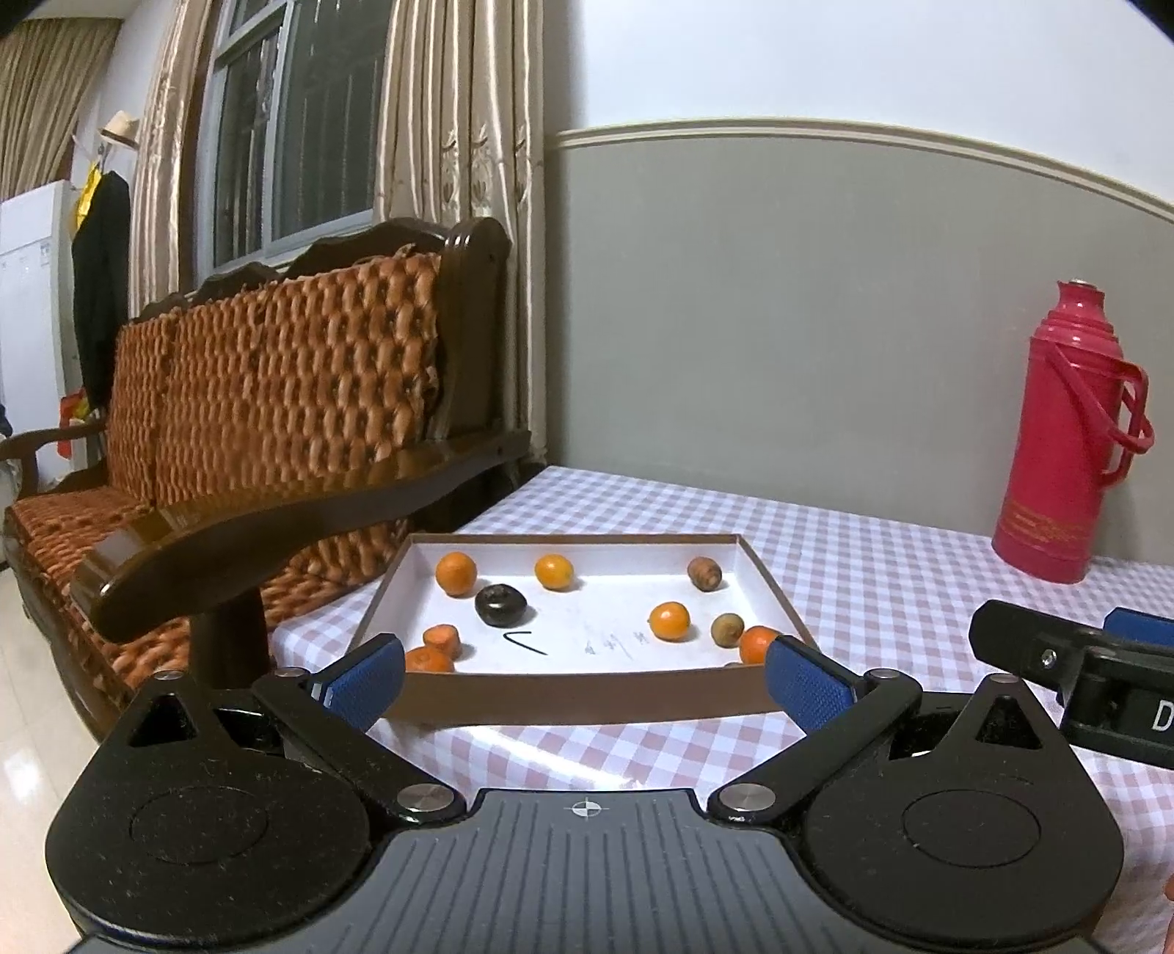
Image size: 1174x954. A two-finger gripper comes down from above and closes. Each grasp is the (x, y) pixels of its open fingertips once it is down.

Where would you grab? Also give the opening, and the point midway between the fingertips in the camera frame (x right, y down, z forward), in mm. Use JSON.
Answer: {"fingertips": [[452, 622], [552, 612]], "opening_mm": 86, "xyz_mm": [-71, 95, 456]}

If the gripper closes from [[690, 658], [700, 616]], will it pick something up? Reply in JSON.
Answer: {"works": false, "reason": "slips"}

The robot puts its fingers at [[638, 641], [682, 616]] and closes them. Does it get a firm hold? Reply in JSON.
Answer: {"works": true}

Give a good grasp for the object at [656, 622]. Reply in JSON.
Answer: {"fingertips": [[635, 647], [699, 619]]}

